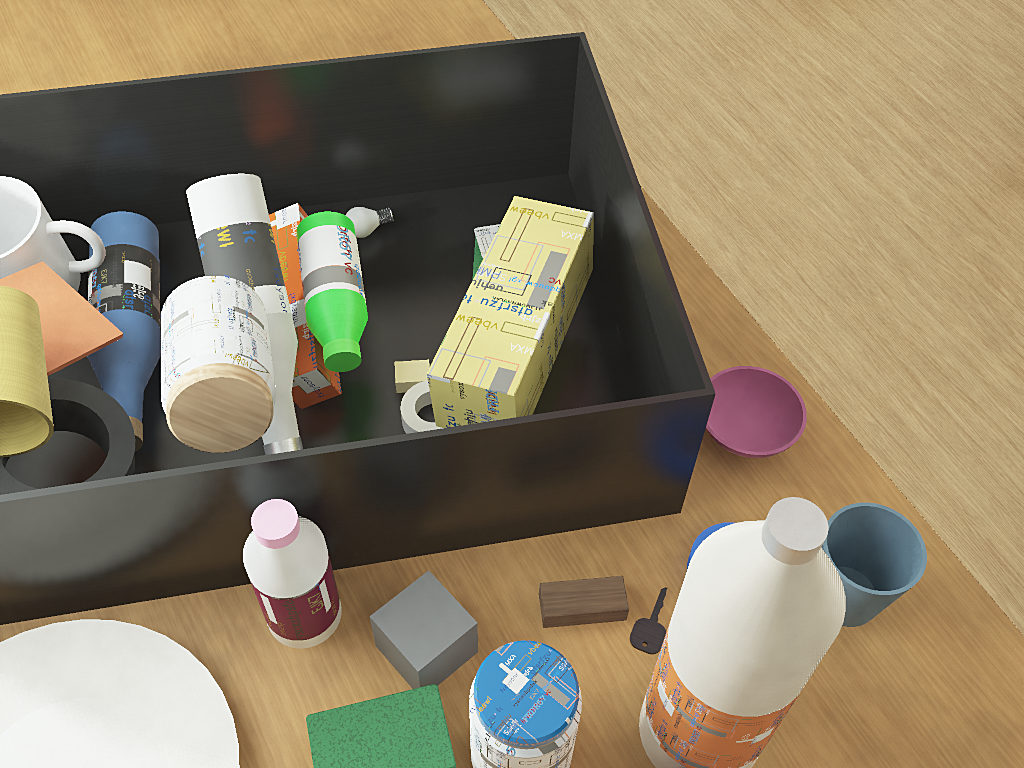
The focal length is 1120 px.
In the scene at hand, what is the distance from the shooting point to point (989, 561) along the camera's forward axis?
1.68 meters

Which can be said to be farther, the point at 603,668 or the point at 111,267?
the point at 111,267

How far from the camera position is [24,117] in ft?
3.13

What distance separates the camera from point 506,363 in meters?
0.84

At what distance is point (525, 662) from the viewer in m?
0.70

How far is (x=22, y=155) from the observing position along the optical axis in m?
0.98

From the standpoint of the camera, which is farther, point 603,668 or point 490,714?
point 603,668

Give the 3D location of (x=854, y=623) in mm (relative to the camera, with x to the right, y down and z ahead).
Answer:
(260, 182, 849)

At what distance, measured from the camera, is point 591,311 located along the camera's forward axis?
1.03 m

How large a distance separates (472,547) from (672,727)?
234 millimetres

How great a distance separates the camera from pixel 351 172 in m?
1.07

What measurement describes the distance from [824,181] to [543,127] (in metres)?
1.21

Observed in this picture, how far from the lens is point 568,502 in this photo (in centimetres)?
86.0

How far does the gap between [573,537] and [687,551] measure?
9.1 cm

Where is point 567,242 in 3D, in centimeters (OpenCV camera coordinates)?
(4.5, -11.5, 91.1)

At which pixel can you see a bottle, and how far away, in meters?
(292,575), 0.751 meters

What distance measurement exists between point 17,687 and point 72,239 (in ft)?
1.46

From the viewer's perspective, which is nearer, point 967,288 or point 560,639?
point 560,639
